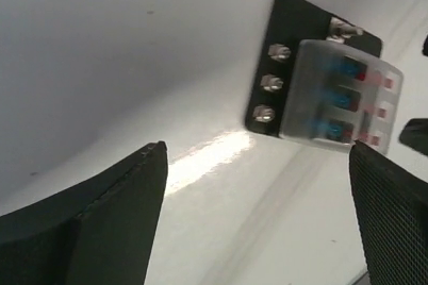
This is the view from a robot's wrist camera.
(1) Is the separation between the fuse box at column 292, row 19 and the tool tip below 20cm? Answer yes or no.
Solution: Yes.
